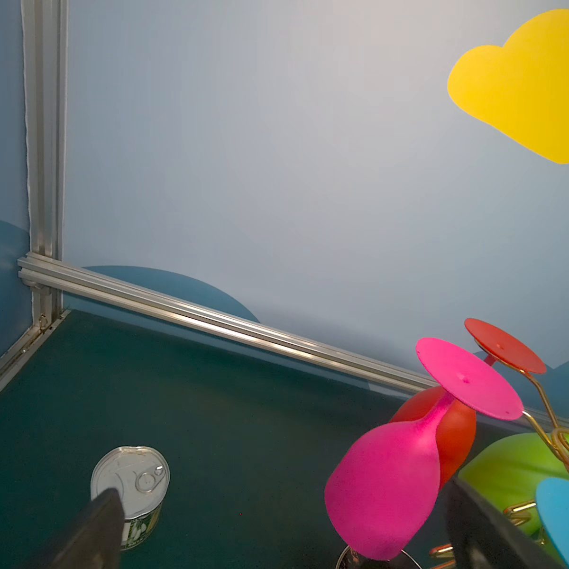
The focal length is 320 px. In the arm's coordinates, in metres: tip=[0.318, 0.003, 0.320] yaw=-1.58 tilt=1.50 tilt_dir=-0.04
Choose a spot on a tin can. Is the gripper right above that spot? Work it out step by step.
Tin can: at (131, 469)
Where the gripper would land: below the picture
Error right in the picture ≈ -0.063 m
Error up in the picture ≈ 0.148 m
Picture right, in the arm's axes = (cos(yaw), sin(yaw)) = (cos(-1.58), sin(-1.58)) = (-0.009, -1.000)
Picture up, in the arm's axes = (-sin(yaw), cos(yaw)) = (1.000, -0.009)
Move = error right × picture right + error up × picture up = -0.063 × (-0.009, -1.000) + 0.148 × (1.000, -0.009) = (0.149, 0.062) m
New position = tip + move = (0.318, 0.003) + (0.149, 0.062) = (0.467, 0.065) m
Distance to move = √(0.149² + 0.062²) = 0.161 m
Lined up (within 0.02 m)? 0.161 ≥ 0.02, so no
